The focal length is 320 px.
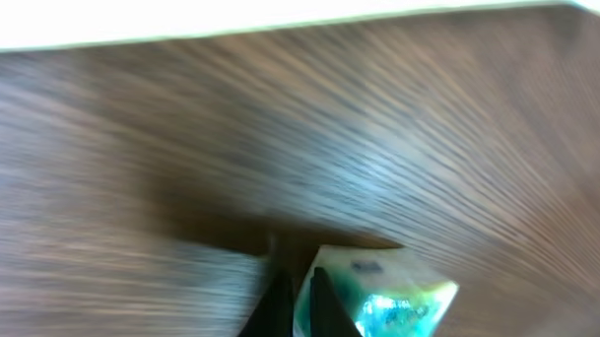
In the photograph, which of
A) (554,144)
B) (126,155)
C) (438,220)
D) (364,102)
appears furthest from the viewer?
(554,144)

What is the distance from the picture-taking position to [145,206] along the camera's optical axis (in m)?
0.081

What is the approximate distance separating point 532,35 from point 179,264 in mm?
150

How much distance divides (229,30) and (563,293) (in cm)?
33.7

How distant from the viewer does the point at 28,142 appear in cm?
6.5

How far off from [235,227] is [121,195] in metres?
0.032

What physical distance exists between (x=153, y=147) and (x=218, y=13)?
34 mm

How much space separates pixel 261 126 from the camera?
0.087 m

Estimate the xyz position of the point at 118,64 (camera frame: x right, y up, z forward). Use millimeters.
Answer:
(-38, 22, 67)

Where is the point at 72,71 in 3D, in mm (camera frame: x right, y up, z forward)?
(-46, 19, 64)

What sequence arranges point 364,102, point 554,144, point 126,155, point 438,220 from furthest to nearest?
point 554,144 > point 438,220 > point 364,102 > point 126,155

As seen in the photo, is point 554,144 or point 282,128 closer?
point 282,128

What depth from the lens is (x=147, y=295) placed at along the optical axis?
91 millimetres

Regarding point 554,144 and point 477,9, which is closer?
point 477,9

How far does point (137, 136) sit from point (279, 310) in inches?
1.99

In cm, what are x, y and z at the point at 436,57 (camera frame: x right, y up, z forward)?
(4.5, 3.6, 10.4)

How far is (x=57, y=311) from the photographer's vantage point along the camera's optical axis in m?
0.081

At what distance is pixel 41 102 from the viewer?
64mm

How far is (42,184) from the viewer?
0.069 metres

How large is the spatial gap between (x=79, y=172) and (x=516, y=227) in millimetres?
205

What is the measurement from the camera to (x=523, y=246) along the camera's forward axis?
0.193 m

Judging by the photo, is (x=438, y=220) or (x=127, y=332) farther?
(x=438, y=220)

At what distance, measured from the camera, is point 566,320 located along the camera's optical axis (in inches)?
11.97
